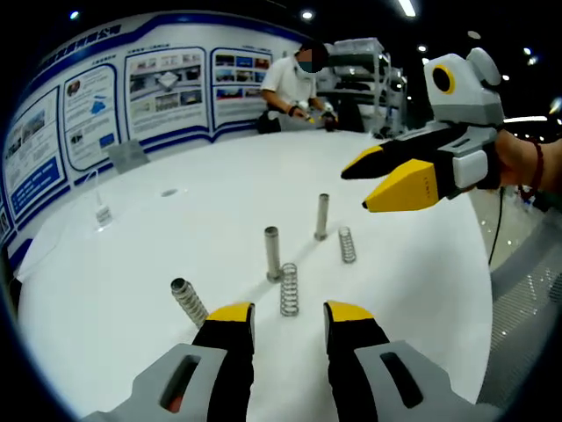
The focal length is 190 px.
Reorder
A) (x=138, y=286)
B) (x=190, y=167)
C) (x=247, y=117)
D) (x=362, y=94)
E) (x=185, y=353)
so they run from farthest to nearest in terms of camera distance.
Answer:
1. (x=247, y=117)
2. (x=362, y=94)
3. (x=190, y=167)
4. (x=138, y=286)
5. (x=185, y=353)

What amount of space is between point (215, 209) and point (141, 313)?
0.683ft

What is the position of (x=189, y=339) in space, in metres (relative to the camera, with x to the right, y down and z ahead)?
(-0.080, 0.104, 0.115)

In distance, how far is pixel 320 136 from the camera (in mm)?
1089

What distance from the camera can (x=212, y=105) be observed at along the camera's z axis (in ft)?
6.006

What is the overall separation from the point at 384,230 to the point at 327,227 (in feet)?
0.278

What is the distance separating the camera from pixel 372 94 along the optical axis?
1645 millimetres

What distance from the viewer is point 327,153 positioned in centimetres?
65.0

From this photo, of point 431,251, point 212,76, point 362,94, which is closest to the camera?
point 431,251

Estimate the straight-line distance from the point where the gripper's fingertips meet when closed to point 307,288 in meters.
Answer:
0.056

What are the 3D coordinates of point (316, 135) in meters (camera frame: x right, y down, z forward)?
(0.204, -0.517, 1.122)

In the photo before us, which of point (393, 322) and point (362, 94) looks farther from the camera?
point (362, 94)

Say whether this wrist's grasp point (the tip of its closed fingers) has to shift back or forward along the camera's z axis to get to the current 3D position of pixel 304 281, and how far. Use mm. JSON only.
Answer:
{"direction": "forward", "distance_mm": 60}

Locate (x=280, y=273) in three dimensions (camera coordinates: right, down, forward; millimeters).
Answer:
(-5, 57, 176)

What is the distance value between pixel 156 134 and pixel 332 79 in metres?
2.292

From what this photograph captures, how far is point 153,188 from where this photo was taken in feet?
1.350

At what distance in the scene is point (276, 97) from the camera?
1.207 meters

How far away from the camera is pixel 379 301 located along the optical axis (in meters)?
0.146

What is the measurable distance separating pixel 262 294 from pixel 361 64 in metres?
2.985

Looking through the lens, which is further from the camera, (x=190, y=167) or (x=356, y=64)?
(x=356, y=64)

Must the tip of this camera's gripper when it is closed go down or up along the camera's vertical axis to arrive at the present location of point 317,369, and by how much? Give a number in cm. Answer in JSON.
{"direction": "down", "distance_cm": 5.3}

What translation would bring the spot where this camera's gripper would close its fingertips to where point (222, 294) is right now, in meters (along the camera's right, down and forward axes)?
(-0.064, 0.017, 0.045)

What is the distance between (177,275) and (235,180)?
0.284 metres

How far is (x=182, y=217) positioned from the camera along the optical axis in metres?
0.281

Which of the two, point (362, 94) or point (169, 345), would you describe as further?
point (362, 94)

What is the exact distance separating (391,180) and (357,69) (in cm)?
408.3

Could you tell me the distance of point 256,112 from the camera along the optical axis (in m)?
2.308
